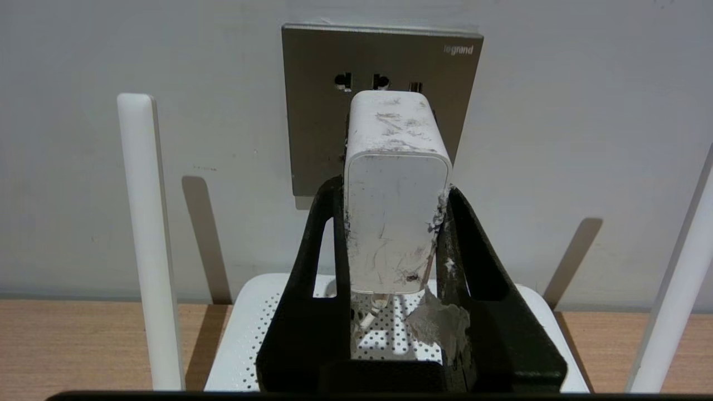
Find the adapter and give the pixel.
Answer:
[395,184]

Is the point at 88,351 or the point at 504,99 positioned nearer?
the point at 504,99

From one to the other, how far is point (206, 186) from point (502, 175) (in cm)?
17.8

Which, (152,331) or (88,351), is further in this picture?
(88,351)

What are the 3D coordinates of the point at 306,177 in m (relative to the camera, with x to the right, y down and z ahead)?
(-0.027, -0.015, 0.201)

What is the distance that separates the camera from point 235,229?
233mm

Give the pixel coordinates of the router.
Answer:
(268, 312)

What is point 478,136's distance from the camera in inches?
8.02

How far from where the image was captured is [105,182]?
21.3 centimetres

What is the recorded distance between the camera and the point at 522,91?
19.1 centimetres

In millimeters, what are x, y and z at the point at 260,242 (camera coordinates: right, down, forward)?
(-63, 25, 240)

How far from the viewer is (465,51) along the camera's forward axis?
16.1 cm

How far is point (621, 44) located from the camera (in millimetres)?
178

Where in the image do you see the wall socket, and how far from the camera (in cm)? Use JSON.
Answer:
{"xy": [312, 112], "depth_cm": 17.7}

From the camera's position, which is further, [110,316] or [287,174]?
[110,316]

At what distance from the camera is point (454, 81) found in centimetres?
16.9

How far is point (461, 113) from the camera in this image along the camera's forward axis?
0.588 ft

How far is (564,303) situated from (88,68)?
351 mm

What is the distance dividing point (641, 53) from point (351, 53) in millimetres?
150

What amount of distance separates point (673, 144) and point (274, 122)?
0.232 metres
